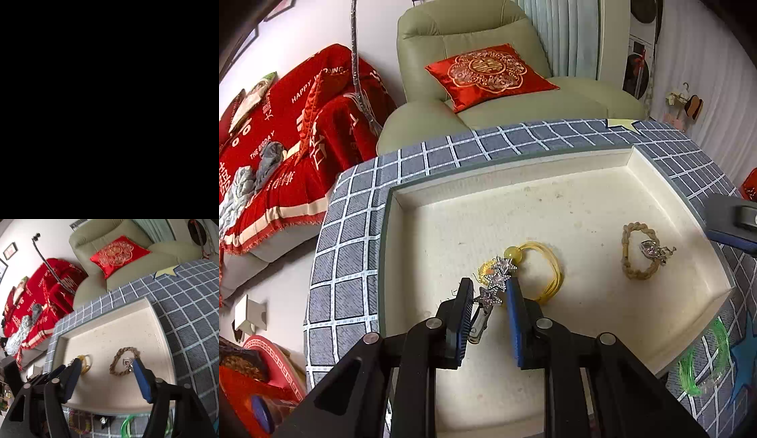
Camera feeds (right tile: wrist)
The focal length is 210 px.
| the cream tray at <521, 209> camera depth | 0.19 m. |
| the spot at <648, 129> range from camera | 0.30 m. |
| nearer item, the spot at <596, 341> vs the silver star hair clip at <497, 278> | The spot at <596, 341>. |
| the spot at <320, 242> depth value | 0.19 m. |
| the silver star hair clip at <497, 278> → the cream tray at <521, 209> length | 0.08 m. |
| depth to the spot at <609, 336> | 0.07 m. |
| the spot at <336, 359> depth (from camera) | 0.12 m. |
